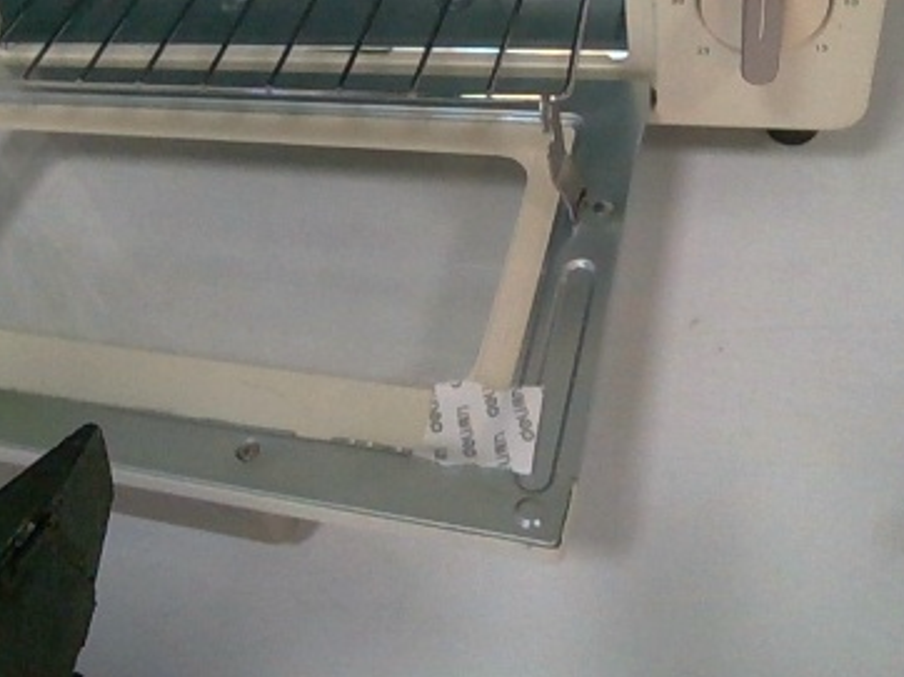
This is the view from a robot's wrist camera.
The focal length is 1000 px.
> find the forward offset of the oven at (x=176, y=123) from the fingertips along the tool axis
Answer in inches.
About 10.0 in
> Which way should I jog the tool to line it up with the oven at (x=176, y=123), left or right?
Left
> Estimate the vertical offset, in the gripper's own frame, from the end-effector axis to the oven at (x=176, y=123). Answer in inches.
Down: 3.0 in
